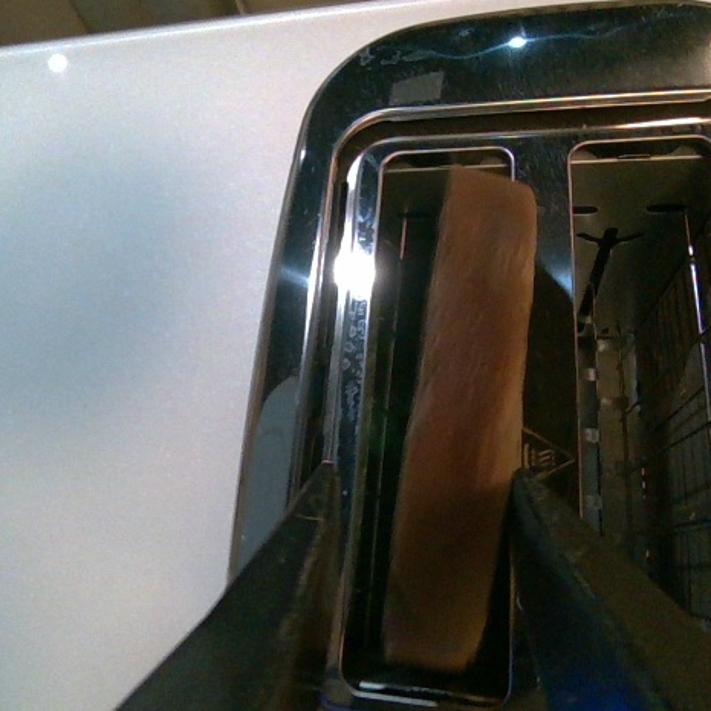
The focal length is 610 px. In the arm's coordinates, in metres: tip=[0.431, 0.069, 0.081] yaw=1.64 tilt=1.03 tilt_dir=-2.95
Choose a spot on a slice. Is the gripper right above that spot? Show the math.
Slice: pixel (470, 361)
Going straight down, the gripper lands at: (425, 505)
Offset right in the picture ≈ 0.010 m
Offset up in the picture ≈ 0.026 m
Picture right, in the arm's axes = (cos(yaw), sin(yaw)) = (cos(1.64), sin(1.64)) = (-0.069, 0.998)
Picture up, in the arm's axes = (-sin(yaw), cos(yaw)) = (-0.998, -0.069)
Move = offset right · picture right + offset up · picture up = 0.010 · (-0.069, 0.998) + 0.026 · (-0.998, -0.069) = (-0.027, 0.008) m
Target = tip + move = (0.431, 0.069) + (-0.027, 0.008) = (0.404, 0.077) m
Distance to move = √((-0.027)² + 0.008²) = 0.028 m
Lined up (within 0.02 m)? 0.028 ≥ 0.02, so no
